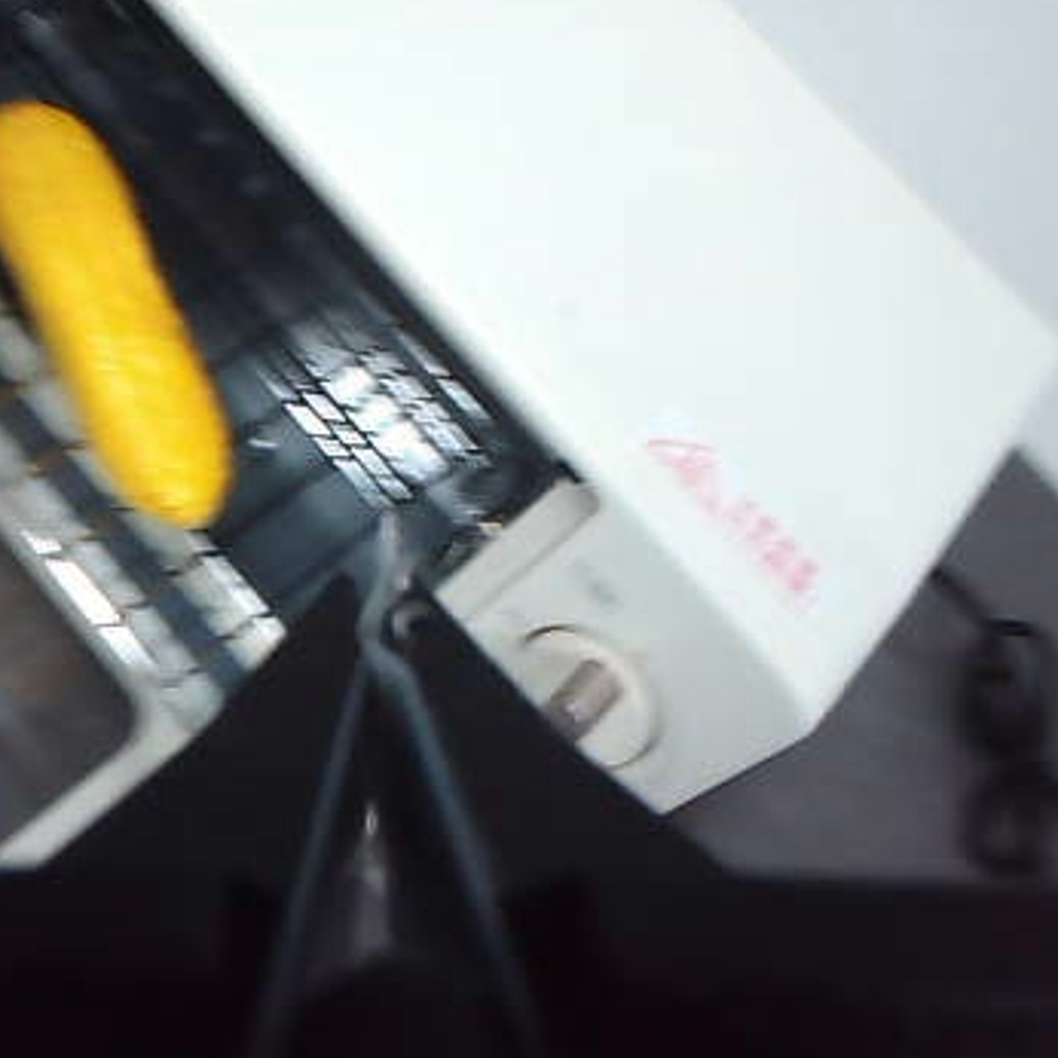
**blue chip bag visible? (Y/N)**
N

